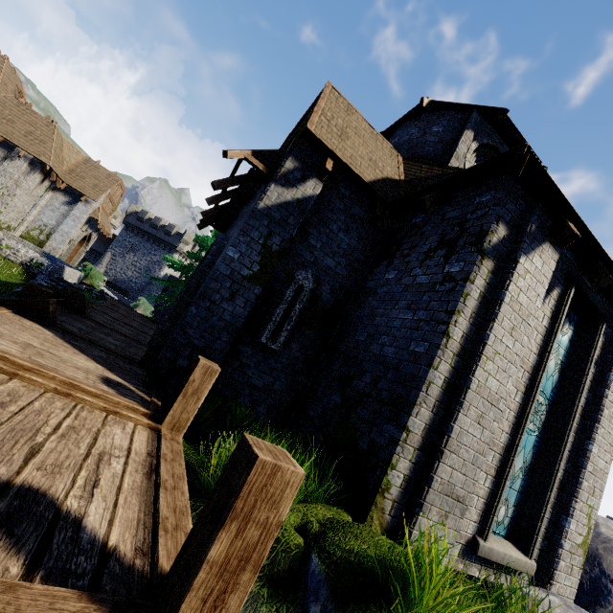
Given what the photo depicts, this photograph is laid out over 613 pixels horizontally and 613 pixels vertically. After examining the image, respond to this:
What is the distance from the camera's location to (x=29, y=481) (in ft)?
7.32

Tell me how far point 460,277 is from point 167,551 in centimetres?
492

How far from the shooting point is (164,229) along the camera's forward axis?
46312mm

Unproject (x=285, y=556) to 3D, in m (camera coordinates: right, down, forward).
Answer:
(-0.19, 2.32, 2.85)

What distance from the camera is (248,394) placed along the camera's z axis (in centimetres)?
638

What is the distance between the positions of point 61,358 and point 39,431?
2.11 meters

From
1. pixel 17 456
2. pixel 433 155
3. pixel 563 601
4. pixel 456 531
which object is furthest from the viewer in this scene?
pixel 433 155

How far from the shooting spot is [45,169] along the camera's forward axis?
68.7ft

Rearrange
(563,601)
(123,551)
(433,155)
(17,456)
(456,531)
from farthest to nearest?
(433,155)
(563,601)
(456,531)
(17,456)
(123,551)

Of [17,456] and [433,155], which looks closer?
[17,456]

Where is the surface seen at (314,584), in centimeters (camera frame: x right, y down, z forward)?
(7, 241, 266)

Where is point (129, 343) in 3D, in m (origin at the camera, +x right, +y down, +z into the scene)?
(-4.90, 1.02, 8.50)

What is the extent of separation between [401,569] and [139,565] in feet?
7.37

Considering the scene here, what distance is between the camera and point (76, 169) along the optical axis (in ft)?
82.1

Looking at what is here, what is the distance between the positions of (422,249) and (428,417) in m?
3.27

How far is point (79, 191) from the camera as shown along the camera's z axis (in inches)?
955

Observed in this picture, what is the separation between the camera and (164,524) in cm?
239

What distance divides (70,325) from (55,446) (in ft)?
17.2

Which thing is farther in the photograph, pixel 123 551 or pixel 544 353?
pixel 544 353

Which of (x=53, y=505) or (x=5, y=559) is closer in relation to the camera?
(x=5, y=559)

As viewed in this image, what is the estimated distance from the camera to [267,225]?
6285mm

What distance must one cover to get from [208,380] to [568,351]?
7.05m

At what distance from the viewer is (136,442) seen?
3604 millimetres
